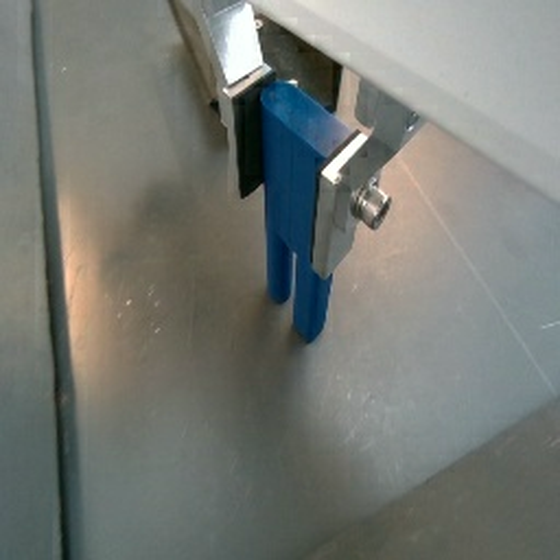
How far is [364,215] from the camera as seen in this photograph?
0.359 ft

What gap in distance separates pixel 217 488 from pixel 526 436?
0.491 feet

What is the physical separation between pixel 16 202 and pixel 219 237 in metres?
0.127

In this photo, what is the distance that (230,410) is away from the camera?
18.0cm

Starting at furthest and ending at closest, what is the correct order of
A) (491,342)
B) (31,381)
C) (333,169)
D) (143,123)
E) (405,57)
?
1. (143,123)
2. (491,342)
3. (31,381)
4. (333,169)
5. (405,57)

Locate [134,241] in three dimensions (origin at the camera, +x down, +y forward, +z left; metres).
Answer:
(-0.019, 0.224, 0.092)

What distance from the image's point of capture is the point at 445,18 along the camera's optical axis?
64 millimetres

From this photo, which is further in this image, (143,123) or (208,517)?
(143,123)

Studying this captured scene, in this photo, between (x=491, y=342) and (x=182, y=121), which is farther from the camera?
(x=182, y=121)

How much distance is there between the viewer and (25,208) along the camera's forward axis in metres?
0.213

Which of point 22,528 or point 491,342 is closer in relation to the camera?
point 22,528

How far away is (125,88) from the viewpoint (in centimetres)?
29.0

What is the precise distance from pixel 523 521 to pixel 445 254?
0.126 m

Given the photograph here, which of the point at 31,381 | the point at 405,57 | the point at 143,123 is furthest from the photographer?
the point at 143,123

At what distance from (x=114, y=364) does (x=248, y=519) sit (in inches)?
3.79

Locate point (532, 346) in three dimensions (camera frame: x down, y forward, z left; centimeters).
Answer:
(2.9, 19.7, -15.1)

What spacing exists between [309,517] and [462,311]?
128mm

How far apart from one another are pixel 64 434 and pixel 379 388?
0.546ft

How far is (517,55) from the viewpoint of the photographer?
0.058 metres

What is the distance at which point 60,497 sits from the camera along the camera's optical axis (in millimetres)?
158

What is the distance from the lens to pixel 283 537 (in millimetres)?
156

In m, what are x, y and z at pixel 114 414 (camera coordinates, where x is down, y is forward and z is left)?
(0.053, 0.179, 0.084)

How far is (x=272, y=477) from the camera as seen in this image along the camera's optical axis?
167 mm
